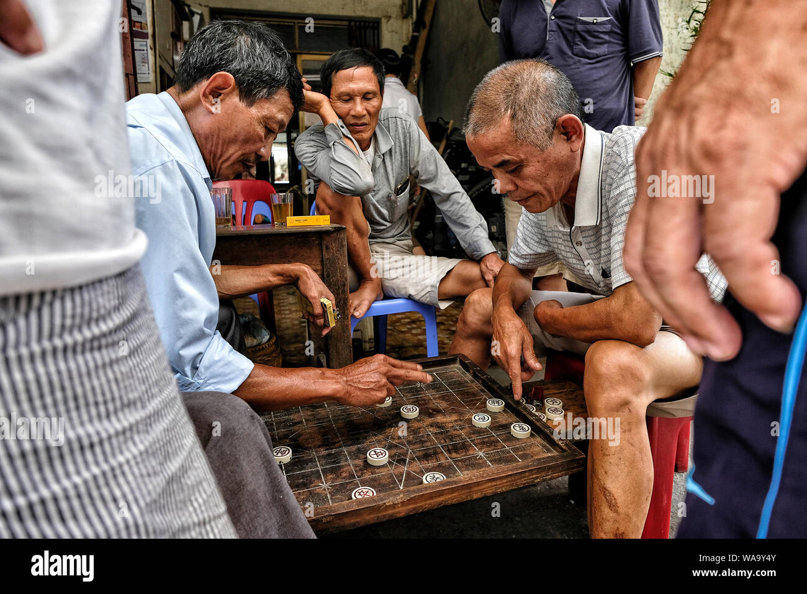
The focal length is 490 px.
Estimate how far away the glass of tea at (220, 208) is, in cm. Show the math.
Opposite edges: (221, 187), (221, 228)
True size ~ 21.4 cm
Apparent size = 228 - 187 = 41 px
Distance from the camera = focal length * true size / apparent size = 490 * 21.4 / 41 = 255.8 cm
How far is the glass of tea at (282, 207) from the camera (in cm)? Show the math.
Opposite edges: (281, 193), (284, 226)
True size ~ 19.2 cm
Apparent size = sqrt((284 - 281)**2 + (226 - 193)**2) = 33 px
Distance from the camera = focal length * true size / apparent size = 490 * 19.2 / 33 = 285.1 cm
